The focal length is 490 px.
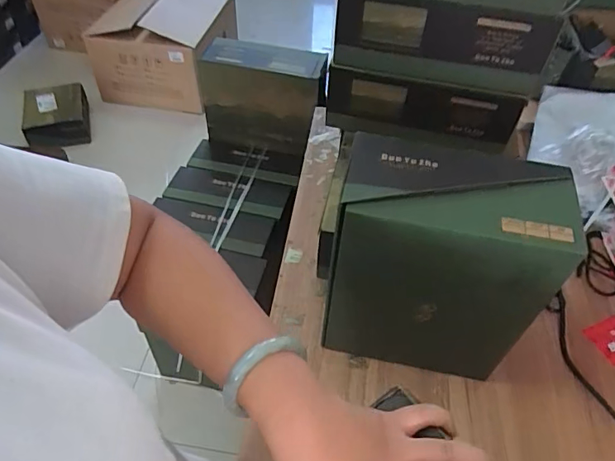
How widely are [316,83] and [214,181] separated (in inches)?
15.00

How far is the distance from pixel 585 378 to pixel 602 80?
731 millimetres

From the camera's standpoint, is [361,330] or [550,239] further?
[361,330]

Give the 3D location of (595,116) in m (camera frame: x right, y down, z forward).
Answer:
(0.653, -0.258, 1.136)

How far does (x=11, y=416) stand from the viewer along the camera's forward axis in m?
0.209

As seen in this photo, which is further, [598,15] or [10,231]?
[598,15]

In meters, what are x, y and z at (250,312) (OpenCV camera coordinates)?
(-0.044, 0.063, 0.377)

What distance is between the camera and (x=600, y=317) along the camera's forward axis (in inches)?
33.17

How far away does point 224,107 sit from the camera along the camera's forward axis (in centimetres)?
139.8

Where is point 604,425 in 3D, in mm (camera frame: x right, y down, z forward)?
(425, 280, 717)

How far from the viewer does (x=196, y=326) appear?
0.371 m

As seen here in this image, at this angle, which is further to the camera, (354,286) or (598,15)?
(598,15)

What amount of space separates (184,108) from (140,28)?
1.300ft

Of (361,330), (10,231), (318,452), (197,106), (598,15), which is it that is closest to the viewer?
(10,231)

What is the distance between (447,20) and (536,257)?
412mm

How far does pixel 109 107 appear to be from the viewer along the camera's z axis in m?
2.536

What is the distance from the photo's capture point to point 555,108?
1149 mm

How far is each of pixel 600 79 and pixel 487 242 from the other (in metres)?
0.872

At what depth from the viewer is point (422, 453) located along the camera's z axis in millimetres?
336

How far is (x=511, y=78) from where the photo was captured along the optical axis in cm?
78.9

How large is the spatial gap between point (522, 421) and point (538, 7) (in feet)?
1.990

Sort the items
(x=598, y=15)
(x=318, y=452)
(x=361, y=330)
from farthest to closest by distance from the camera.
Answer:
1. (x=598, y=15)
2. (x=361, y=330)
3. (x=318, y=452)

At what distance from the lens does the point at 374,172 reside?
22.96 inches
